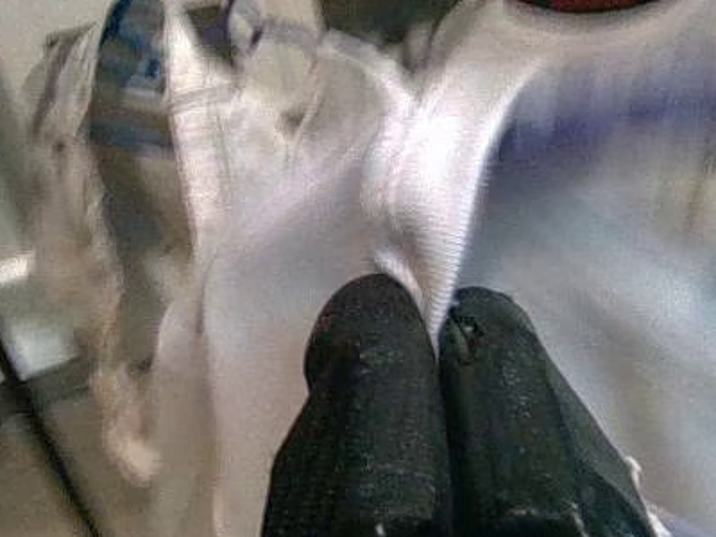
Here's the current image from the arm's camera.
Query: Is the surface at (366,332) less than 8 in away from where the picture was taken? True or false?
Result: true
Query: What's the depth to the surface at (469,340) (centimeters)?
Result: That's 8.0 cm.
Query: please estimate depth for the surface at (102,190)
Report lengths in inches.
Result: 23.2 in.
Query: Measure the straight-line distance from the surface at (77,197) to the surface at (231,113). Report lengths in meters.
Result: Looks like 0.169 m.
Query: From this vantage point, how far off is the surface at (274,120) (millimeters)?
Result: The camera is 519 mm from the surface at (274,120).
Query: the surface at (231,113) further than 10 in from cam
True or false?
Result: true
